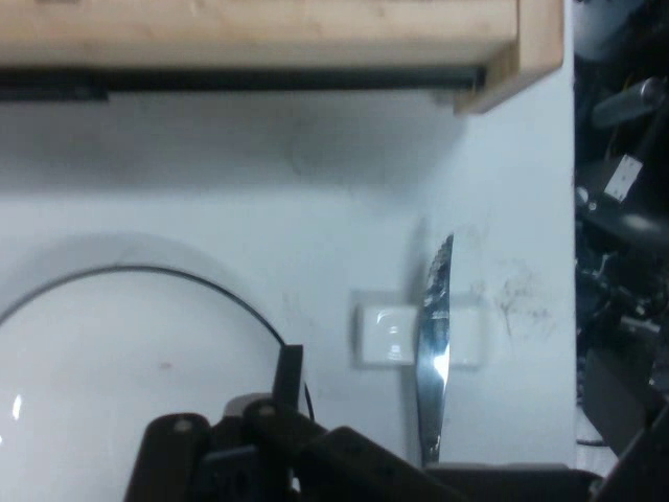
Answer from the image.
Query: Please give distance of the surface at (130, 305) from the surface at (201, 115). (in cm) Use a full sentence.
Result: Measured point to point, the surface at (130, 305) and the surface at (201, 115) are 10.4 centimeters apart.
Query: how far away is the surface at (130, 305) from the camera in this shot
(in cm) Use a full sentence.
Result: The surface at (130, 305) appears at a camera distance of 32.4 centimeters.
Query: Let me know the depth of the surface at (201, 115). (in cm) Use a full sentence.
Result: The distance between the lens and the surface at (201, 115) is 32.4 centimeters.
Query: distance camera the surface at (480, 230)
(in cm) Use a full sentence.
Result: The surface at (480, 230) sits 33.3 centimeters from the camera.
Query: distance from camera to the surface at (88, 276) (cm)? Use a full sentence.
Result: The estimated depth of the surface at (88, 276) from the camera is 32.3 centimeters.
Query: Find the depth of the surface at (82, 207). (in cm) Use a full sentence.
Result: The estimated depth of the surface at (82, 207) from the camera is 32.3 centimeters.
